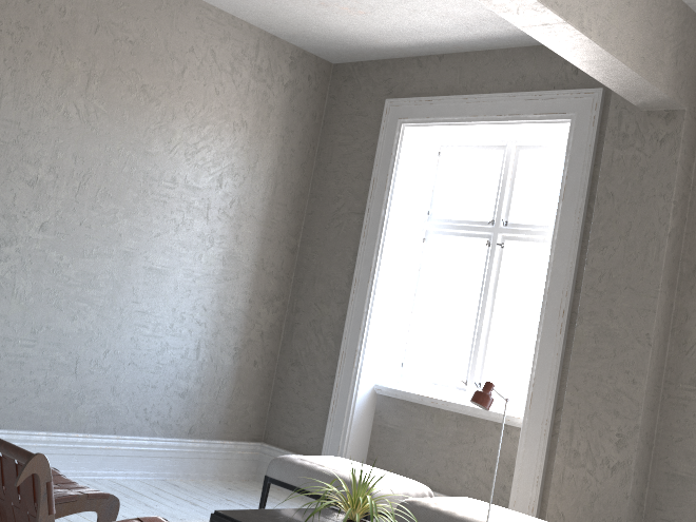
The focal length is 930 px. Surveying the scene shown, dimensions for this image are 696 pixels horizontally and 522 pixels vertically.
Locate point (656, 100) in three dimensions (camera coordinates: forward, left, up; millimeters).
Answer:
(5095, -1687, 877)

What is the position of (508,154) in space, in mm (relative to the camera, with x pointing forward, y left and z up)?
(6564, -1132, 751)

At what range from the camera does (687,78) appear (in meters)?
5.11

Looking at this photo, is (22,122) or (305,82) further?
(305,82)

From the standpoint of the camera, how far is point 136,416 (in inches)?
249

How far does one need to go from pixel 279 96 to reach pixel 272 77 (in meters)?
0.16

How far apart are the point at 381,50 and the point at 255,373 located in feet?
8.49

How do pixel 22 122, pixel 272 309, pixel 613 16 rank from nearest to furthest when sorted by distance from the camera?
pixel 613 16 < pixel 22 122 < pixel 272 309

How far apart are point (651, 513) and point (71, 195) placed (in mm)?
3872

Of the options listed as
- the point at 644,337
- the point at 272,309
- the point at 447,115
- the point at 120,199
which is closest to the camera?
the point at 644,337

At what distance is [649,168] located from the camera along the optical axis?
523 centimetres

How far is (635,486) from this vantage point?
16.5 ft

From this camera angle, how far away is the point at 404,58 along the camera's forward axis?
6.89 m

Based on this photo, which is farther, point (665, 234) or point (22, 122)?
point (22, 122)

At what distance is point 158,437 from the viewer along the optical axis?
6.45 m

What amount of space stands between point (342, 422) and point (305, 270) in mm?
1238

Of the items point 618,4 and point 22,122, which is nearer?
point 618,4

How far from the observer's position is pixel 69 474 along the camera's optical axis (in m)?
5.95

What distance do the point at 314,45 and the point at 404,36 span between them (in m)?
0.88

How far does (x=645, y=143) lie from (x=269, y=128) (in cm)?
286

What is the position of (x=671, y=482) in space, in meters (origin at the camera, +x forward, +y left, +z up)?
(5.05, -1.73, -1.18)

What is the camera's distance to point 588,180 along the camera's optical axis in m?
5.66

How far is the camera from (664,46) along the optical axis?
4888mm
